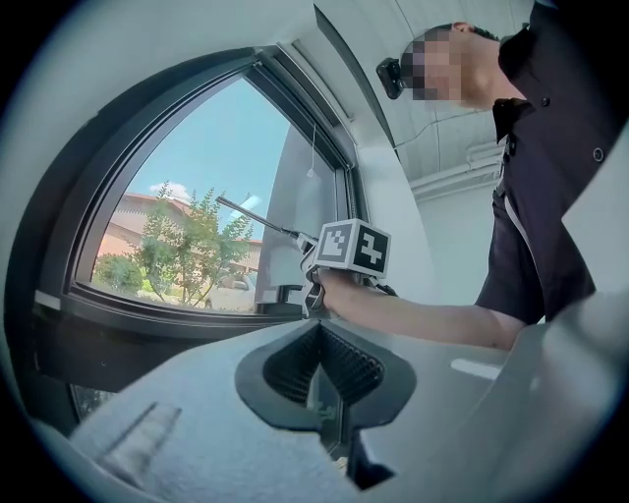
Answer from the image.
### Along the viewing direction, how far away is the spot at pixel column 333, row 147? (in centimetres)
63.4

### Given the spot at pixel column 340, row 121 and the spot at pixel column 371, row 300, return the one closer to the camera.
spot at pixel column 371, row 300

### What depth does the camera see the spot at pixel column 371, row 259 at? (in centimetres)
17.8

